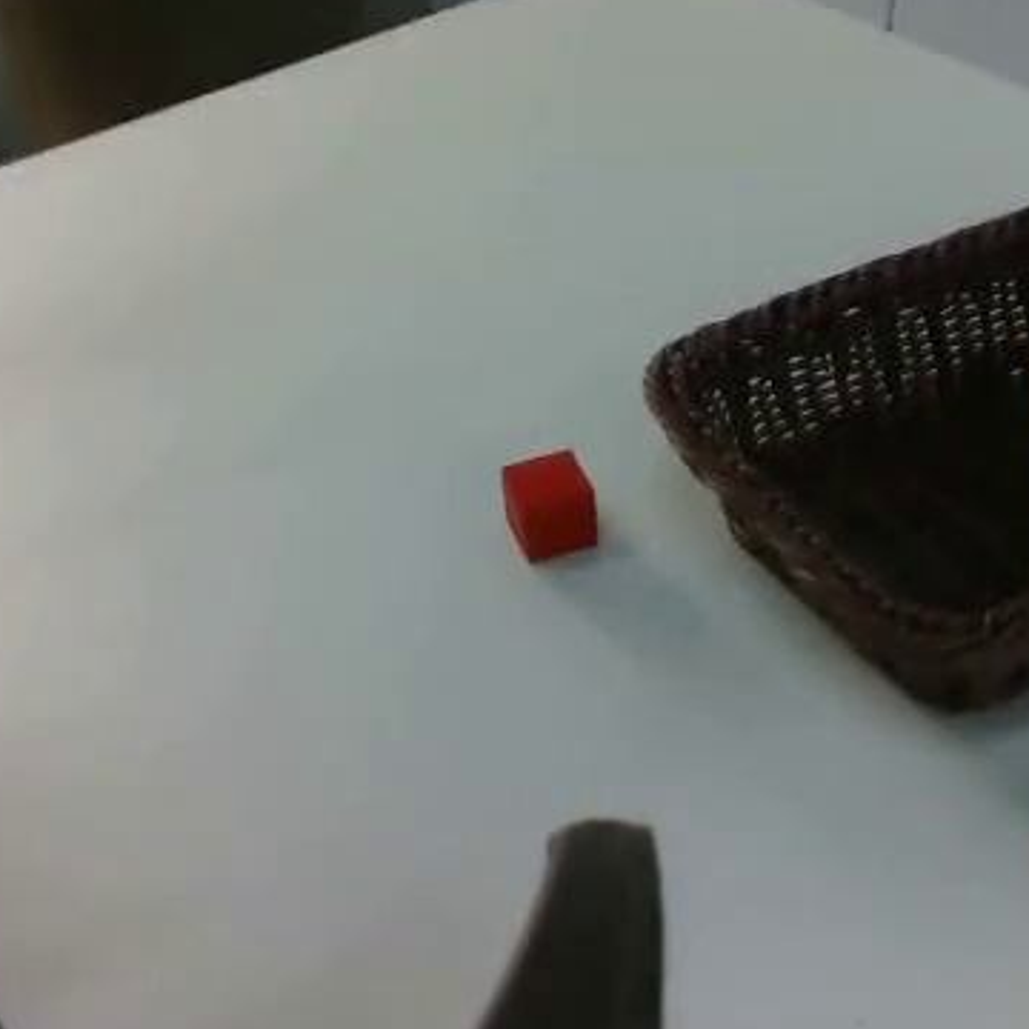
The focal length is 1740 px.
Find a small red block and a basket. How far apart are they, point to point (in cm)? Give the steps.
Small red block: pixel (547, 493), depth ≈ 66.0 cm
Basket: pixel (858, 413), depth ≈ 70.3 cm
Gap in the image plane ≈ 13.0 cm
Depth gap = 70.3 - 66.0 = 4.3 cm
Total distance = √(gap in the image plane² + depth gap²) = √(13.0² + 4.3²) = 13.7 cm
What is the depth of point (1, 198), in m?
0.922
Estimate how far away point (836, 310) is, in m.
0.679
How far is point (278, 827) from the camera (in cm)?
57.2
